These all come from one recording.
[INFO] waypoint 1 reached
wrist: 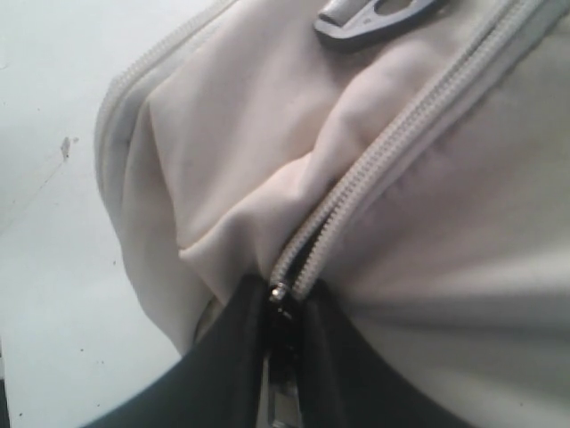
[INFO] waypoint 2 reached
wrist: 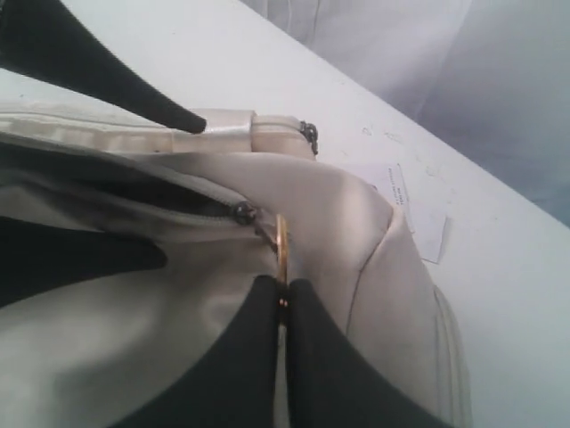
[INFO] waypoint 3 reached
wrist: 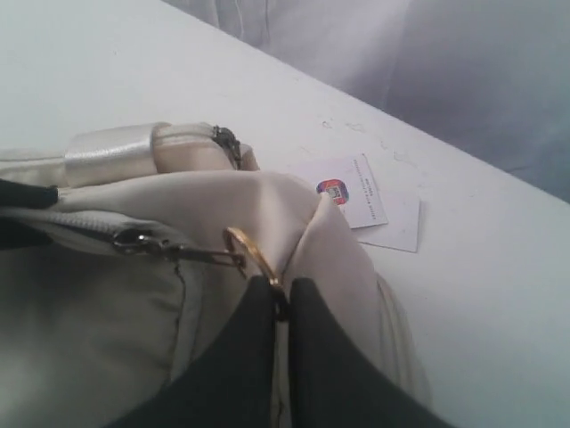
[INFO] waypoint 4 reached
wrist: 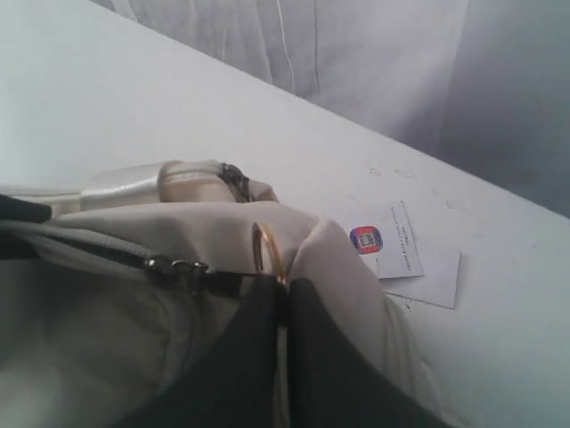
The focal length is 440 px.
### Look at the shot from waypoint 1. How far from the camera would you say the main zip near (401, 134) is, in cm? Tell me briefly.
It's about 11 cm away.

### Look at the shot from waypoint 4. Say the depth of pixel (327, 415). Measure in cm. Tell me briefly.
6 cm.

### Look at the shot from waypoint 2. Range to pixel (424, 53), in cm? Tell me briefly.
Maybe 47 cm.

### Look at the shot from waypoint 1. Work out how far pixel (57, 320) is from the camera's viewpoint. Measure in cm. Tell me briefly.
It's 25 cm away.

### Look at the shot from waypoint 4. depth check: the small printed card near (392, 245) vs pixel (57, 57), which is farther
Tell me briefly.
That would be pixel (57, 57).

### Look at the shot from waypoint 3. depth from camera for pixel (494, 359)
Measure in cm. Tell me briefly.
Approximately 30 cm.

